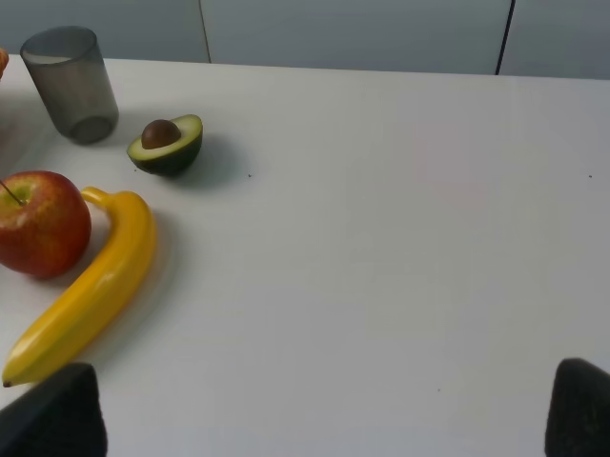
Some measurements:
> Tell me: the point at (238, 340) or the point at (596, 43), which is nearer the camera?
point at (238, 340)
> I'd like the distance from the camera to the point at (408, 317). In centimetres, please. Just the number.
40.8
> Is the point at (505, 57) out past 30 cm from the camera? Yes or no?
yes
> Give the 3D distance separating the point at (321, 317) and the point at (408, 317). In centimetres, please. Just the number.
6.1
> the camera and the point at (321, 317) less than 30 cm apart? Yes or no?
no
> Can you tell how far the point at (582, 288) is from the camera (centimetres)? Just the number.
41.8
